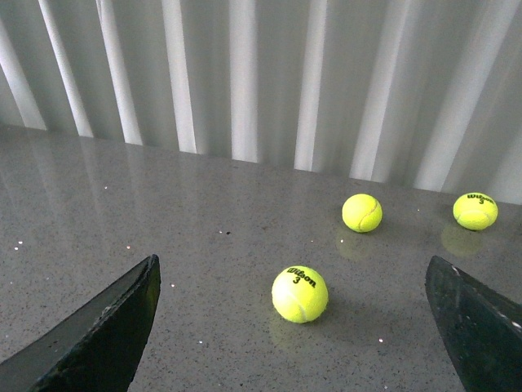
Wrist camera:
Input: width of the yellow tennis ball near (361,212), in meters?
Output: Approximately 0.064 m.
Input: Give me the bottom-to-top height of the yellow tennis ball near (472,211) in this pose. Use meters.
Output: Approximately 0.060 m.
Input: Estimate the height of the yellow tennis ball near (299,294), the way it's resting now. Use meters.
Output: Approximately 0.068 m.
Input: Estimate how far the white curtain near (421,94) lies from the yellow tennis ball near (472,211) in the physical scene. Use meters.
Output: Approximately 0.236 m.
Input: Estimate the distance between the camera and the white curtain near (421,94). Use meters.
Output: Approximately 0.617 m.
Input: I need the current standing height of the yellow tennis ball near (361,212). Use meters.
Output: Approximately 0.062 m.
